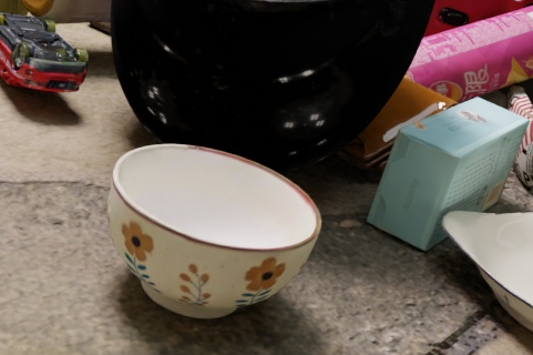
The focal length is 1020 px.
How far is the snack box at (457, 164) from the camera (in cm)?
76.6
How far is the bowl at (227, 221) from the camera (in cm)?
54.2
